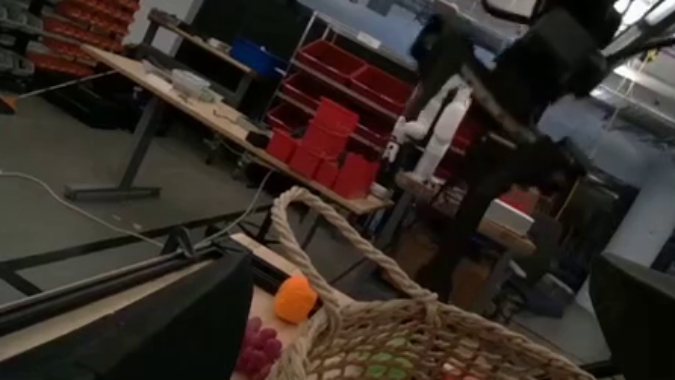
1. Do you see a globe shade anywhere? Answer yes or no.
no
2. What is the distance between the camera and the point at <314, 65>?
468 cm
